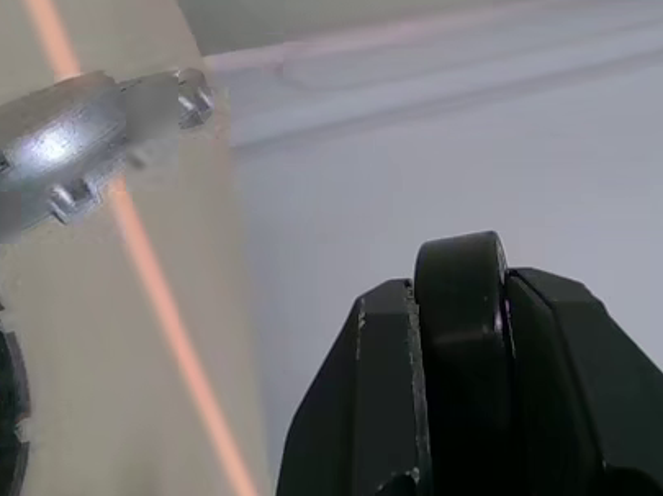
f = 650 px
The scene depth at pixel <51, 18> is 414 millimetres.
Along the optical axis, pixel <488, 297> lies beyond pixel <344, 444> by 21 millimetres.
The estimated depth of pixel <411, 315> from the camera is 85 millimetres.
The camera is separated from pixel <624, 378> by 67 millimetres.
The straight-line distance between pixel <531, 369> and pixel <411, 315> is 17 millimetres.
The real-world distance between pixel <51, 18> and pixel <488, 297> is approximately 410 millimetres.
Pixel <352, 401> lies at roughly 70 millimetres from the camera.
